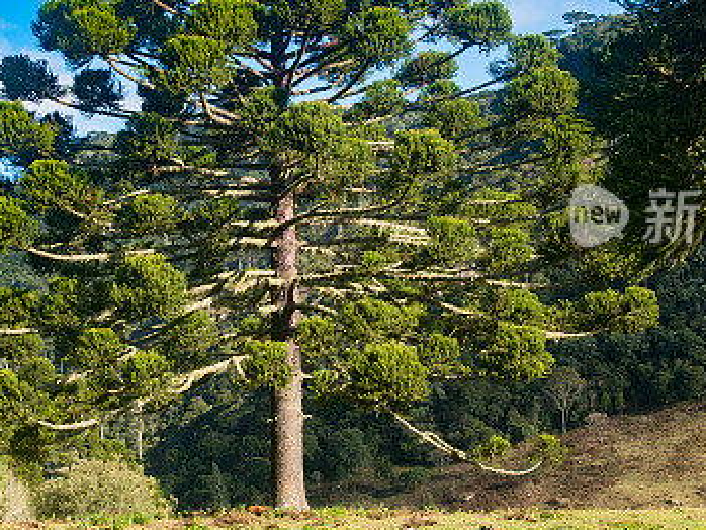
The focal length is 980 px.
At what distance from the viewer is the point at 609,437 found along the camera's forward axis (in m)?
55.4

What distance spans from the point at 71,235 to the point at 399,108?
8666 millimetres

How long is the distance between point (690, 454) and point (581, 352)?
47.3 feet

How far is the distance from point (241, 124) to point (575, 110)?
7.18 meters

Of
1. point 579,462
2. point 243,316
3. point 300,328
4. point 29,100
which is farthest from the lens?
point 579,462

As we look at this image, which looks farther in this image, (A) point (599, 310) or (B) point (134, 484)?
(B) point (134, 484)

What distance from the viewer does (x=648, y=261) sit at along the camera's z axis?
451 inches

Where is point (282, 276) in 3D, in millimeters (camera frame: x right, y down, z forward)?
(-1633, 241, 22076)

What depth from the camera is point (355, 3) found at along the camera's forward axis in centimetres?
2490

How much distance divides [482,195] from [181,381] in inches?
357

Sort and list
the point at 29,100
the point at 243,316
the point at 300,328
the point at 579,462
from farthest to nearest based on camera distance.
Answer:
the point at 579,462 > the point at 243,316 > the point at 29,100 > the point at 300,328

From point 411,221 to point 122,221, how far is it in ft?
24.8

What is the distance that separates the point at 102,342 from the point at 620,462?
37.4 m

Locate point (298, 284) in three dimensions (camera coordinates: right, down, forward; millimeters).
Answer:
(-1295, 429, 22533)

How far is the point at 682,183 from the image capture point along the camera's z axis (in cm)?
1060

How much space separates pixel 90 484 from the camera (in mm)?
31914

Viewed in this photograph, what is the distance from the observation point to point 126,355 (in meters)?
19.6

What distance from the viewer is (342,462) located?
58.2 metres

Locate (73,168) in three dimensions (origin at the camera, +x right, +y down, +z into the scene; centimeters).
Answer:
(-632, -218, 2142)

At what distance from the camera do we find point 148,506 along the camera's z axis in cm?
3286

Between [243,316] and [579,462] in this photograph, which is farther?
[579,462]

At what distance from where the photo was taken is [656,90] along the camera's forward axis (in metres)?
11.7

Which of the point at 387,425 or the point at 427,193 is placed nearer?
the point at 427,193
